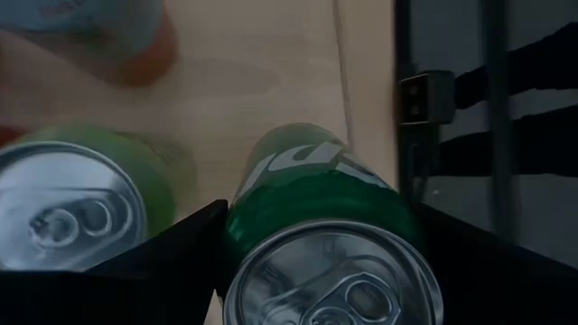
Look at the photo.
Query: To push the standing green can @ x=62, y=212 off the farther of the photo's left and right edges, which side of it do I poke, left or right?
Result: Left.
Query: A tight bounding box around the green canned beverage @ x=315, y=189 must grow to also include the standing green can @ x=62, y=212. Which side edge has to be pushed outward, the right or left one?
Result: Left.
